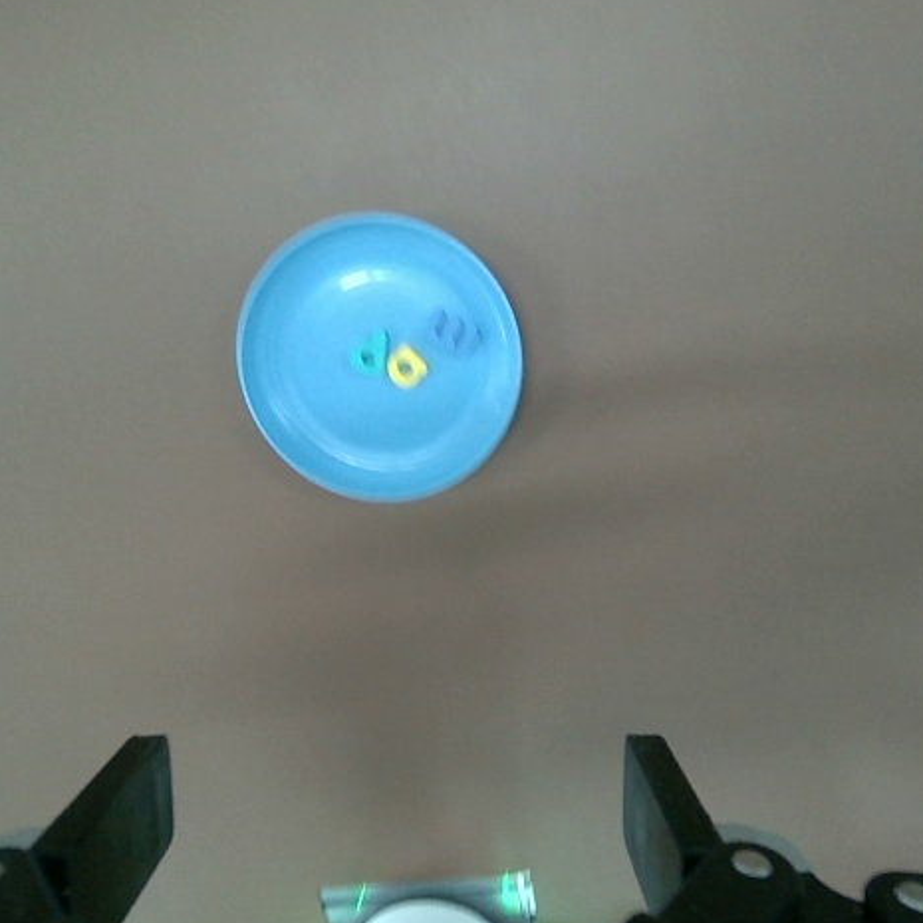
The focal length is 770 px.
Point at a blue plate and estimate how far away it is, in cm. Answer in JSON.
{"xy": [378, 348], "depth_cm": 54.5}
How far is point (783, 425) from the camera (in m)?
0.55
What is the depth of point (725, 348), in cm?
53.9
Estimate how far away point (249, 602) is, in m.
0.62
